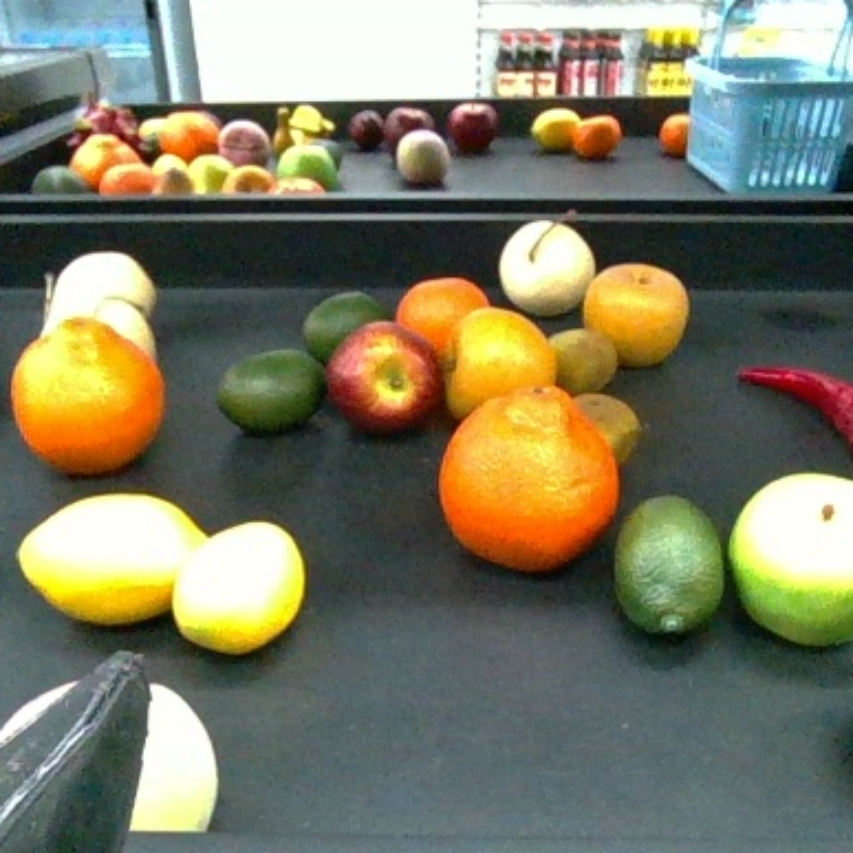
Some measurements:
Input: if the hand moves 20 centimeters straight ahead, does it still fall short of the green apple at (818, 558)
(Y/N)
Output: Y.
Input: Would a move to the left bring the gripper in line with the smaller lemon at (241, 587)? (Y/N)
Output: Y.
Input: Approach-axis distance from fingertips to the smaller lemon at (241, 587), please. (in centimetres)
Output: Around 27.5 centimeters.
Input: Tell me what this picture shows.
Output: Oranges, lemons, apples and other fruit are spread out on a black display, with more fruit, a blue basket and bottles in the background.
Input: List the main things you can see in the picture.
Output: Assorted fruit, a red chili pepper, a blue basket, bottles
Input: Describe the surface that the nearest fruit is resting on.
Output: The fruit is resting on a flat, black surface.
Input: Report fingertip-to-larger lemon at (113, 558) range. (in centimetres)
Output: Around 37.9 centimeters.
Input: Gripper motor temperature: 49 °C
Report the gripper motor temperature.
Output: 49 °C
